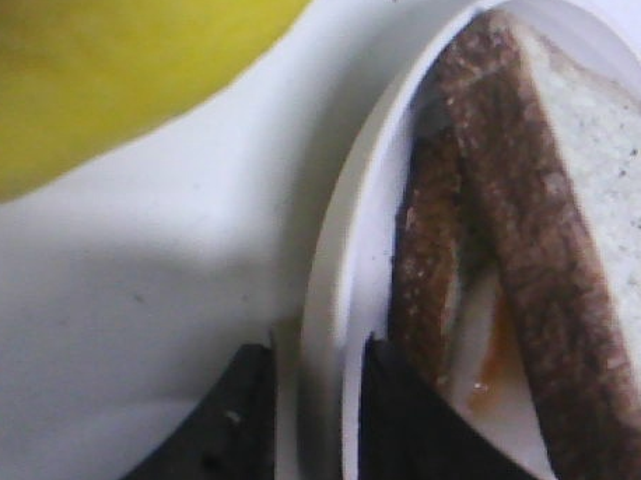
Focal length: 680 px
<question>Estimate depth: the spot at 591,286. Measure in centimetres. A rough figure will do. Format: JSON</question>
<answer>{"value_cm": 13}</answer>
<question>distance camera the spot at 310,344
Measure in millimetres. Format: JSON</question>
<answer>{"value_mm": 117}</answer>
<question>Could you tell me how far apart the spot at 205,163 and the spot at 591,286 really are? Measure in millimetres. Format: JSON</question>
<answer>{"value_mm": 77}</answer>
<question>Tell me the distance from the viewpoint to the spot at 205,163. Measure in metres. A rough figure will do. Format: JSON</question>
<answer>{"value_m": 0.14}</answer>
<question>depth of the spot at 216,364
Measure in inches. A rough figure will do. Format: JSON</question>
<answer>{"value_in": 5}</answer>
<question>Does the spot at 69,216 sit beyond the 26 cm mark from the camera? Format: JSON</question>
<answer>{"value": false}</answer>
